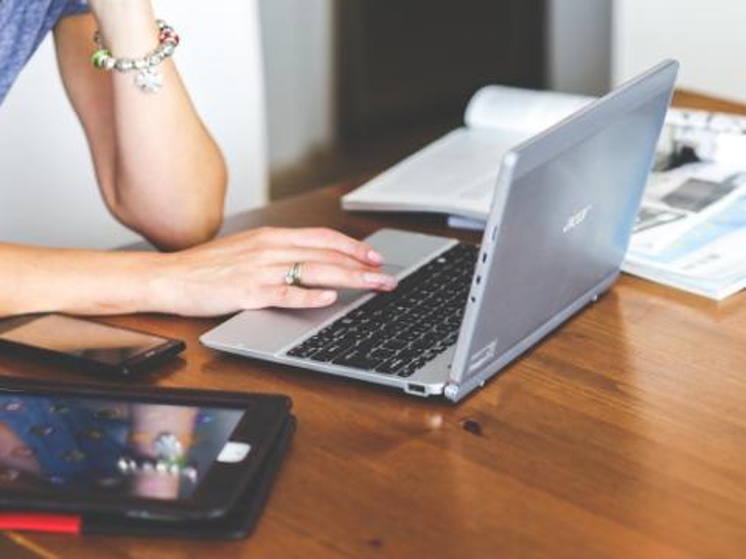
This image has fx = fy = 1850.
[request] Distance from camera: which is greater, the black tablet case at column 204, row 527 or the laptop keyboard at column 401, row 320? Tell me briefly.
[reply] The more distant is the laptop keyboard.
